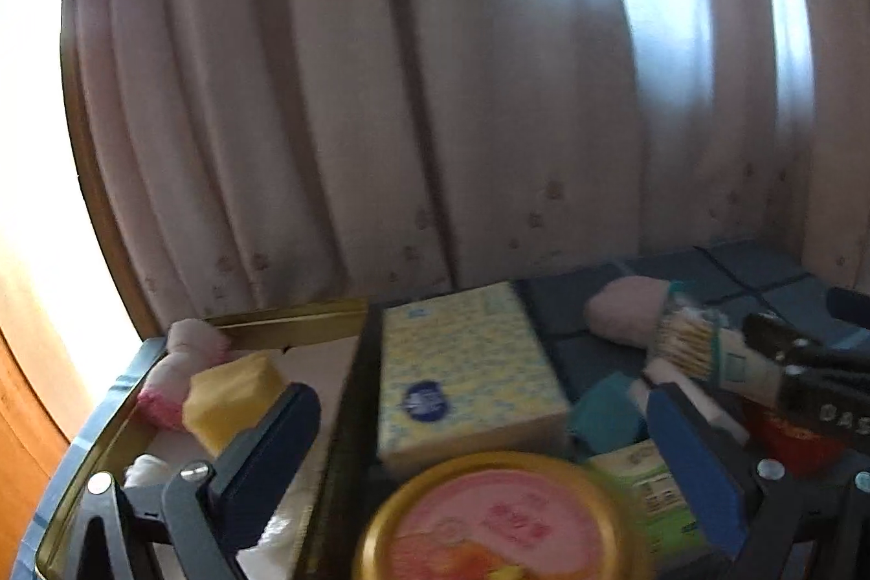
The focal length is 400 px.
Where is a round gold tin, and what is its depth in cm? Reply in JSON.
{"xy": [503, 563], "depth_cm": 10.7}
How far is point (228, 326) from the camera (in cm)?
29.7
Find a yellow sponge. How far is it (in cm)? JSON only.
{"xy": [232, 398], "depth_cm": 17.3}
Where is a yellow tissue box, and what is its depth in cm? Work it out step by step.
Pixel: (461, 369)
Endpoints: (379, 394), (548, 358)
Size in pixels = √((548 − 379)² + (394 − 358)²) = 173 px
Physical size ≈ 9.1 cm
Depth = focal length × physical size / size in pixels = 400 × 9.1 / 173 = 21.0 cm
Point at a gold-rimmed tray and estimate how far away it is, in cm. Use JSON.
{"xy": [293, 320], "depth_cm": 29.8}
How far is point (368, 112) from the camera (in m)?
0.296
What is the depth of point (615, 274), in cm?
37.5
